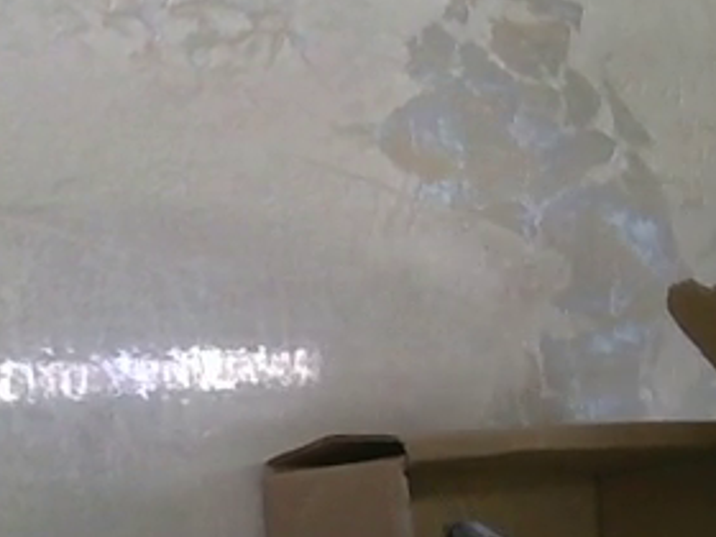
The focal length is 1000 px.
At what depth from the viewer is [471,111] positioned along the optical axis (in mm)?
292

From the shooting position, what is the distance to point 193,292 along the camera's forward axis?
0.235 meters

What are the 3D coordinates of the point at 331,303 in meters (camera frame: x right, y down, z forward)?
(-0.007, 0.009, 0.254)

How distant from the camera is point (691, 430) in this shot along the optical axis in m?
0.230

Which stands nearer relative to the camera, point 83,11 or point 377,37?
point 83,11

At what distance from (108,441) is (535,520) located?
0.119m

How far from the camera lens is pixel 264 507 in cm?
23.1

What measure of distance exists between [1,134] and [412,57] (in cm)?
11.8

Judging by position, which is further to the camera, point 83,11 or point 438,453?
point 83,11

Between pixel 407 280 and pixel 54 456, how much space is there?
10.4cm

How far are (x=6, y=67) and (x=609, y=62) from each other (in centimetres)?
18.5

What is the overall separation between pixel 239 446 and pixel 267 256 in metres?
0.048

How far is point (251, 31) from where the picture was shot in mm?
261

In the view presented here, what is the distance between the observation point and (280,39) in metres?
0.265

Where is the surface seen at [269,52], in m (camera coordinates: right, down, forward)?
(-0.023, -0.055, 0.262)

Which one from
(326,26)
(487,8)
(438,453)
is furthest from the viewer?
(487,8)

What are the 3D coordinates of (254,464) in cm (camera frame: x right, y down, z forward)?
(-2.5, 4.6, 23.3)

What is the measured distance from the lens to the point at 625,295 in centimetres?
30.4

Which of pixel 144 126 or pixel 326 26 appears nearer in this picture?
pixel 144 126

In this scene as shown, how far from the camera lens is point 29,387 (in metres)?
0.210

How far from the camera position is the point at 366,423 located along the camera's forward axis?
0.250m

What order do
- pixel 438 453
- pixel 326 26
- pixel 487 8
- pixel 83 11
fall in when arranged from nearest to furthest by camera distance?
pixel 438 453 → pixel 83 11 → pixel 326 26 → pixel 487 8

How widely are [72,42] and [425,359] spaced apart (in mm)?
118
